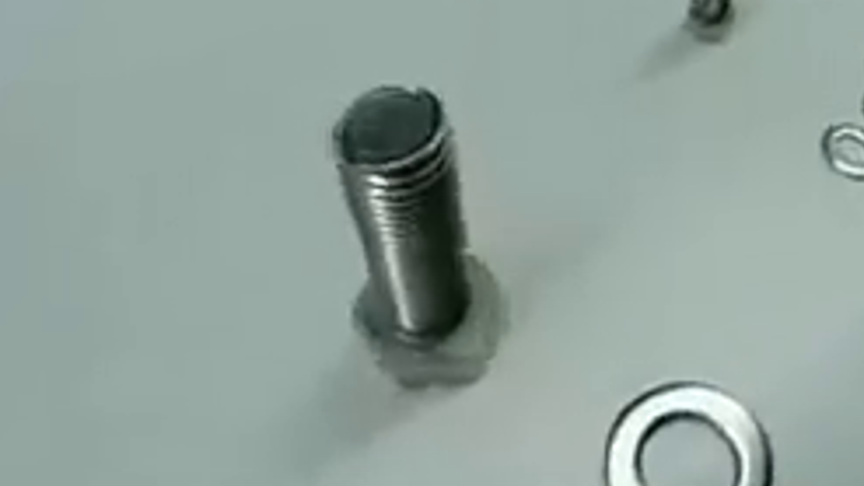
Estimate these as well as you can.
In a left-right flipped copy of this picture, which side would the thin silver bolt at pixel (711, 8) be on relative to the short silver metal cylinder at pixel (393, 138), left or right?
left
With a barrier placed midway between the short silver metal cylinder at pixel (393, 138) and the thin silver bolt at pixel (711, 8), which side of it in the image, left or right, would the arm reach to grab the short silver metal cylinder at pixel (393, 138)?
left
